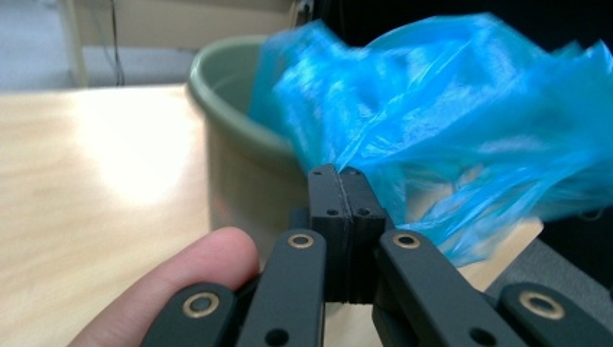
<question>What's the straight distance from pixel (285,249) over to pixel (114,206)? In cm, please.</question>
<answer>That's roughly 35.1 cm.</answer>
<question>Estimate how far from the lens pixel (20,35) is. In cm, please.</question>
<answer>Around 198.0 cm.</answer>
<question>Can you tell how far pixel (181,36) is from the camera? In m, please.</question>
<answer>It's about 1.606 m away.</answer>
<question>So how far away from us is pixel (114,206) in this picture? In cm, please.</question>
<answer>Close to 34.9 cm.</answer>
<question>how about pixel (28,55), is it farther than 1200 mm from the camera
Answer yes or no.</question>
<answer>yes</answer>
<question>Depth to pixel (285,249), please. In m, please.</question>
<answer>It's about 0.068 m away.</answer>
